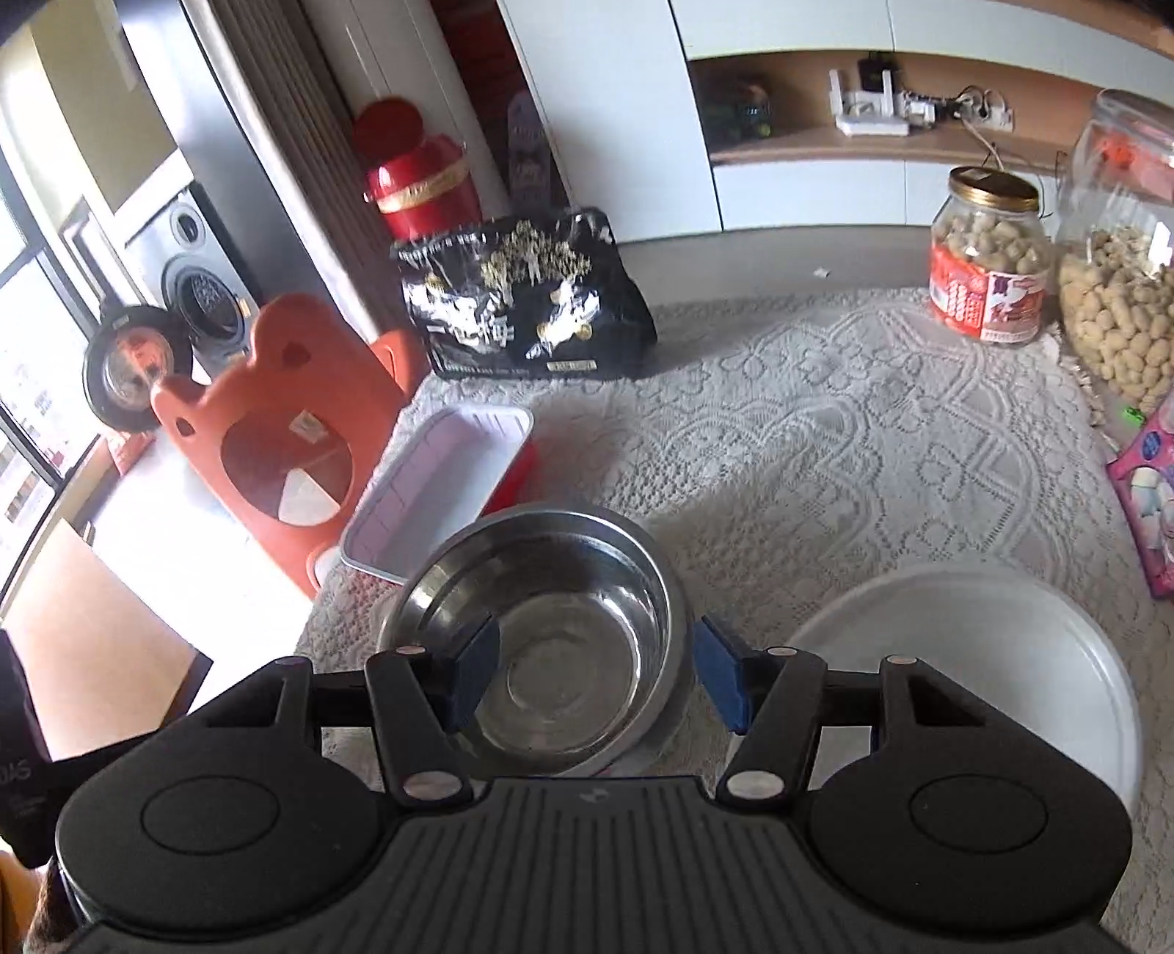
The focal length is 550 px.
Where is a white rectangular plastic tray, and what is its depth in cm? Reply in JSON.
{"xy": [450, 468], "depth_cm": 47.1}
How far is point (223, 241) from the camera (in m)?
1.315
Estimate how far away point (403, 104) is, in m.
1.164
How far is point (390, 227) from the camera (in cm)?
129.2
